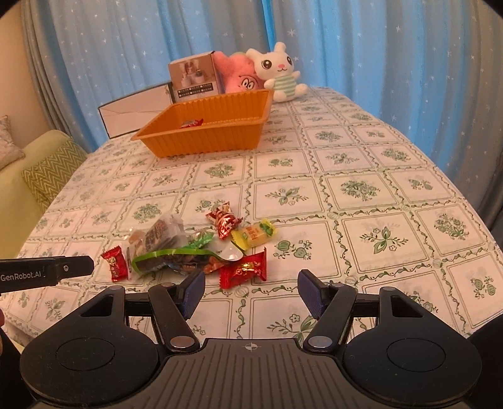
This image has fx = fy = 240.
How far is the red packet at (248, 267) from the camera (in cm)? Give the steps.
Real size ≈ 4.6 cm
Edges: (218, 274), (266, 264)
Size in the image = √((266 - 218)² + (274 - 264)²) = 49 px
Distance = focal length · real size / size in the image = 240 · 4.6 / 49 = 22.5 cm
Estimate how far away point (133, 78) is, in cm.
89.2
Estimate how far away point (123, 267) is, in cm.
23.6
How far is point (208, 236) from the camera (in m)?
0.239
